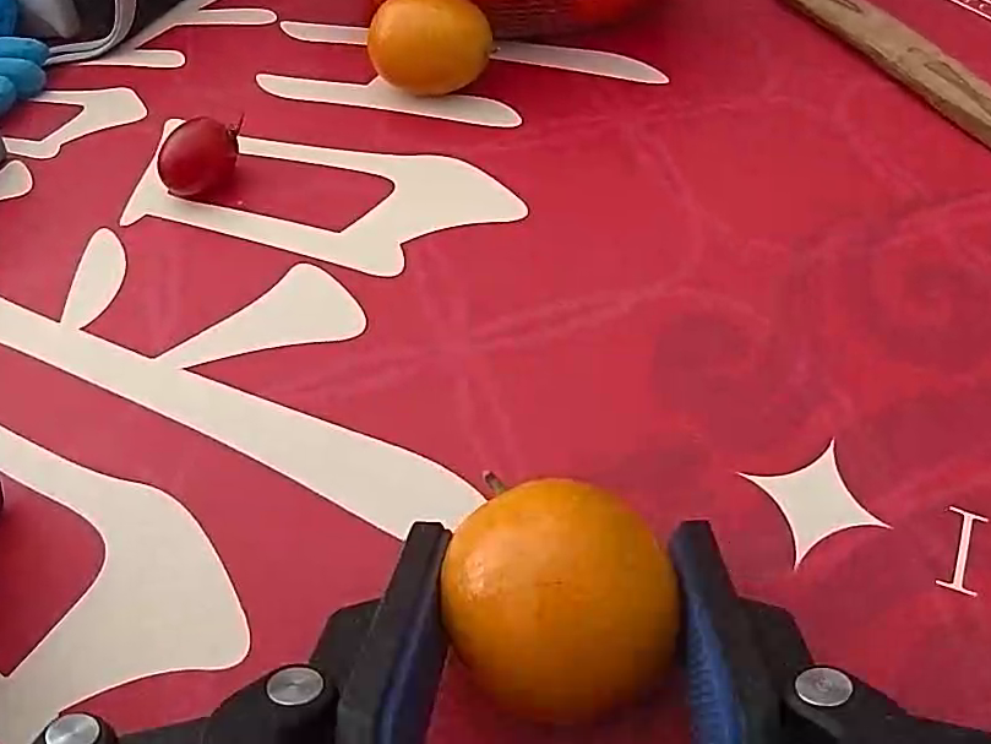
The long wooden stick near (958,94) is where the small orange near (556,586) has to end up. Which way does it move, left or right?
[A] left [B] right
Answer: B
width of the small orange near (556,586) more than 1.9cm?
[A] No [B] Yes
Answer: B
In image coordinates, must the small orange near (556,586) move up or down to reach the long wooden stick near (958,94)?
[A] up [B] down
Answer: A
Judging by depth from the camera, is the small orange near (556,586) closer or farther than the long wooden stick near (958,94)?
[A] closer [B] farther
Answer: A
